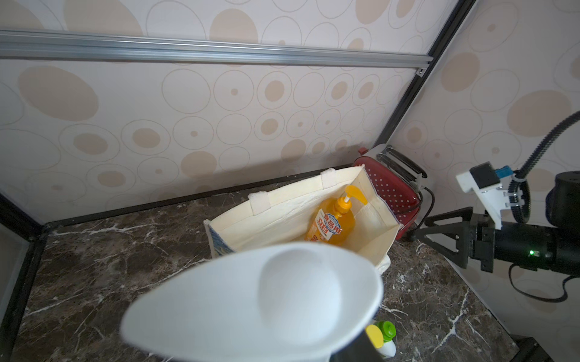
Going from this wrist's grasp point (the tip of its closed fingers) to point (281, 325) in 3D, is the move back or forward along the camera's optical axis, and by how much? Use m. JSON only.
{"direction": "back", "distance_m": 0.023}

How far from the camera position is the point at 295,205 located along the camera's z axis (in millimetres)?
427

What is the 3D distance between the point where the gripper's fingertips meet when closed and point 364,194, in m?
0.40

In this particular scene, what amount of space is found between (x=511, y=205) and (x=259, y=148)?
0.60 m

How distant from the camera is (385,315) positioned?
548mm

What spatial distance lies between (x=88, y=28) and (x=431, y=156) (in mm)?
976

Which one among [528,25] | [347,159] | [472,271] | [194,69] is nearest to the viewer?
[194,69]

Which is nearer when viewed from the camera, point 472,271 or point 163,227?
point 163,227

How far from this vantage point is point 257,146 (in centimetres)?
68.8

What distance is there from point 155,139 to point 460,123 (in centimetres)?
92.0

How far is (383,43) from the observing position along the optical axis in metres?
0.59

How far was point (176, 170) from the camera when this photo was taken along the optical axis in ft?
2.04

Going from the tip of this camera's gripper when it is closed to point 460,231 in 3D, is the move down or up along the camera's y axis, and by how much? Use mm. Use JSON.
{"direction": "down", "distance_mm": 23}

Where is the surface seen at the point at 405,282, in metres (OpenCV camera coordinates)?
(0.362, 0.292, 0.621)

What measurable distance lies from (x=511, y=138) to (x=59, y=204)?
1242 mm

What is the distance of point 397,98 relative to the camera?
78.8cm

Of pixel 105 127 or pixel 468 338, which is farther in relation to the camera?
pixel 468 338

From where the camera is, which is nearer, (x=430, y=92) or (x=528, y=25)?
(x=528, y=25)

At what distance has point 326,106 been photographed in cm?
68.6

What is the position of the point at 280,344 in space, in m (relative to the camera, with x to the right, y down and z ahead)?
(-0.002, 0.048, 0.063)

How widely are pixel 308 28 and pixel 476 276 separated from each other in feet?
2.94

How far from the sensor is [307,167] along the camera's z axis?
0.87 metres

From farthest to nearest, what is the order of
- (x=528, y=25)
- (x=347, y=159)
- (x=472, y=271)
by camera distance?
(x=347, y=159) → (x=472, y=271) → (x=528, y=25)

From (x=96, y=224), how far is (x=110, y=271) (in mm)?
146

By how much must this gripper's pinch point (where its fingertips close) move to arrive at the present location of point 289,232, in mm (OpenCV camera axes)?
(6, 88, 480)

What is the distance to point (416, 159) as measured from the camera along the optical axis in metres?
0.81

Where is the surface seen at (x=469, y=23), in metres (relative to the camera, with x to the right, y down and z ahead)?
(0.541, -0.436, 0.601)
